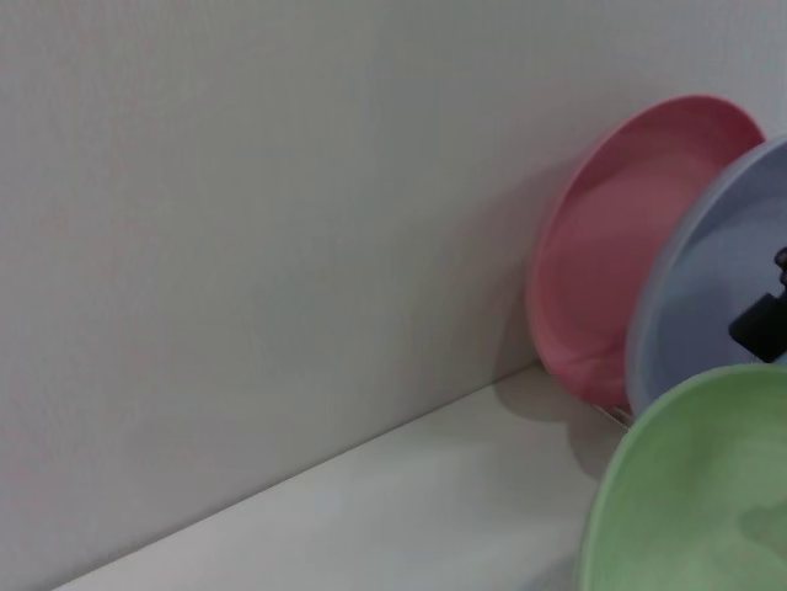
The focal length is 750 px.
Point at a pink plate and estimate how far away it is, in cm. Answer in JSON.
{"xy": [608, 227], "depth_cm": 46.1}
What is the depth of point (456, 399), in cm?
55.9
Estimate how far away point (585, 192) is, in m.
0.437
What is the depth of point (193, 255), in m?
0.385
